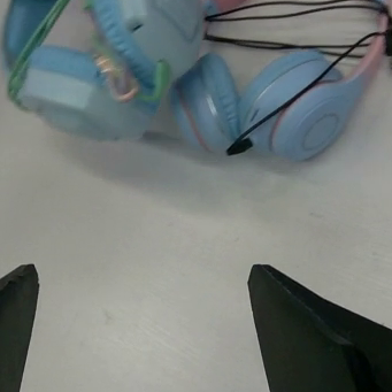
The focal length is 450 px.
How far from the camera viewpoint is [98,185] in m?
0.463

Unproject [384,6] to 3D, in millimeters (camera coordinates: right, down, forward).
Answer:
(142, -144, 359)

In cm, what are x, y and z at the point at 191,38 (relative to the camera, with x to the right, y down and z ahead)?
(-0.4, -11.2, 32.3)

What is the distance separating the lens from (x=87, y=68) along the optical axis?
0.998 feet

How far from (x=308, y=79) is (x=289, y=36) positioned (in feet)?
0.382

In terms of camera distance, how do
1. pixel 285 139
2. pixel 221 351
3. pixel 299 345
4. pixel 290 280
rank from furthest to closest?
1. pixel 221 351
2. pixel 285 139
3. pixel 290 280
4. pixel 299 345

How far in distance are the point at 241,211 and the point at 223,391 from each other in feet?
0.481

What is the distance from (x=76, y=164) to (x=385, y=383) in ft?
1.463

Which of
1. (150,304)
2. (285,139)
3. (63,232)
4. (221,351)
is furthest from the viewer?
(63,232)

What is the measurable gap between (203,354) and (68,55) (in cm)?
25.6

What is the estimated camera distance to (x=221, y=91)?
0.350 meters

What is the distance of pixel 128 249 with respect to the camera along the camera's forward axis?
427mm

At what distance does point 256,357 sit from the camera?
14.08 inches

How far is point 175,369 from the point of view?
37.8cm

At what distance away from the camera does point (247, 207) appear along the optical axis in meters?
0.395

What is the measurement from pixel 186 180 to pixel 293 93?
0.138 metres

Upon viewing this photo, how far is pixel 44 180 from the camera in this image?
19.40 inches

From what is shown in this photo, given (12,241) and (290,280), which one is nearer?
(290,280)

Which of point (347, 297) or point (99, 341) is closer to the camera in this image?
point (347, 297)

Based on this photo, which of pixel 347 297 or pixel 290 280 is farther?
pixel 347 297

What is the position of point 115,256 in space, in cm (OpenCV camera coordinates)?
(-7.8, 5.9, 43.1)

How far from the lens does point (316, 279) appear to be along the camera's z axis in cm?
35.8

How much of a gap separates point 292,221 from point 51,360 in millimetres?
264
